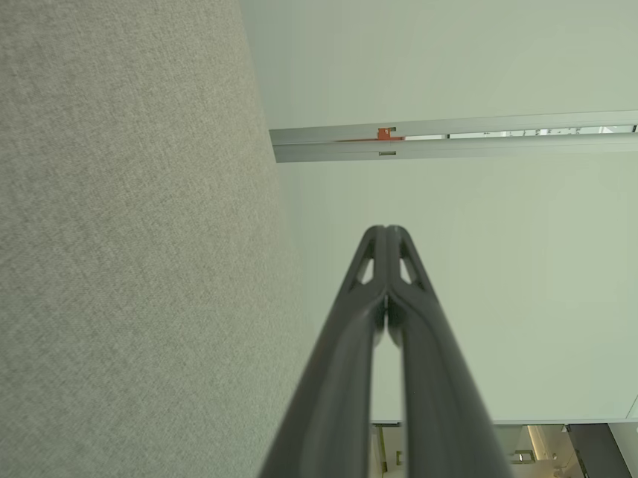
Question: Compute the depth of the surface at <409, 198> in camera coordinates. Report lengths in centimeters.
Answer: 76.6 cm

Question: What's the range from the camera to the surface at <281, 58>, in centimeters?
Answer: 66.5 cm

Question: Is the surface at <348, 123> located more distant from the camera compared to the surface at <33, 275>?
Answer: yes

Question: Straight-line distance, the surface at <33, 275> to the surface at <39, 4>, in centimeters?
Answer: 11.3 cm

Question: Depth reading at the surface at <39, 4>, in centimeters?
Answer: 15.9 cm

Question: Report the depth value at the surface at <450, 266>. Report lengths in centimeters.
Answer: 83.4 cm

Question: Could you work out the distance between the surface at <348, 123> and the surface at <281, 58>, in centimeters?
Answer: 16.8 cm

